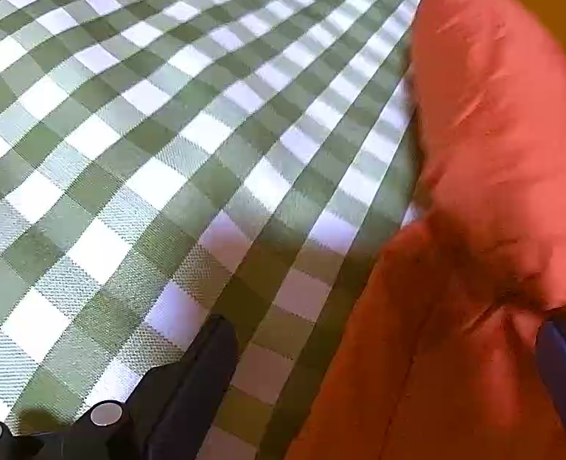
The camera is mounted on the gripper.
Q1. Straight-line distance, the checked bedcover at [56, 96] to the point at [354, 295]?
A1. About 12.3 cm, straight-line.

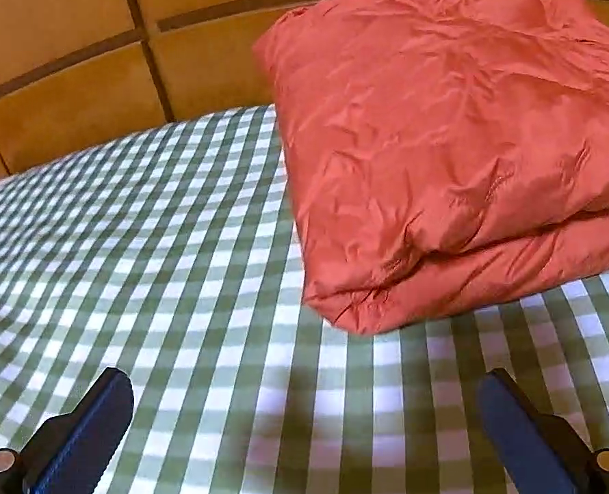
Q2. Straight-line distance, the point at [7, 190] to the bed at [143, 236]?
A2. About 35.7 cm, straight-line.

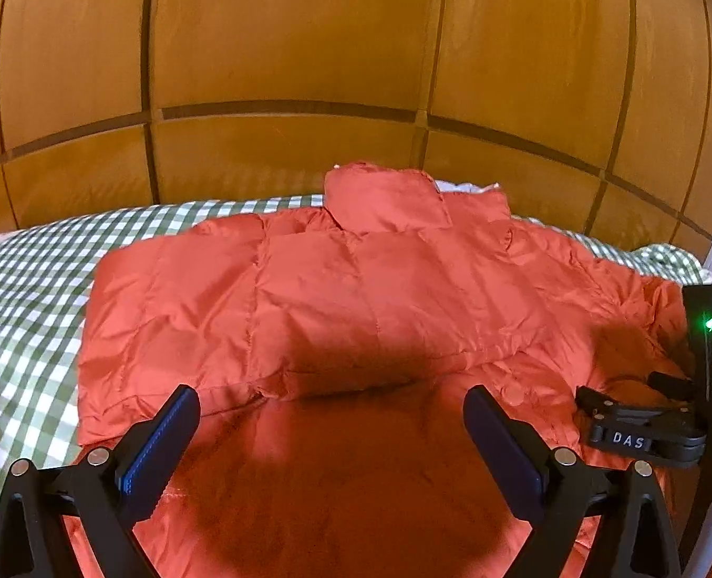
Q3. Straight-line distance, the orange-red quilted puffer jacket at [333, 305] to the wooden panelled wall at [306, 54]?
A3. About 35.2 cm, straight-line.

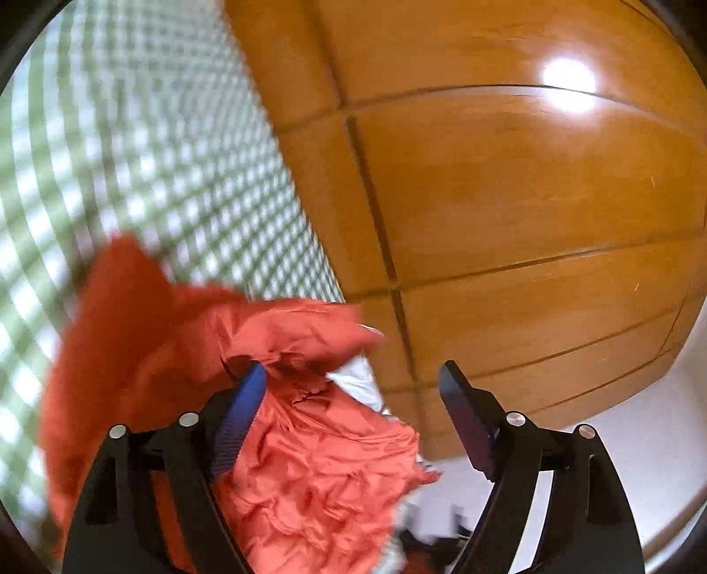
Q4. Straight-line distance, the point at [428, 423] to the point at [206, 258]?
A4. About 98.4 cm, straight-line.

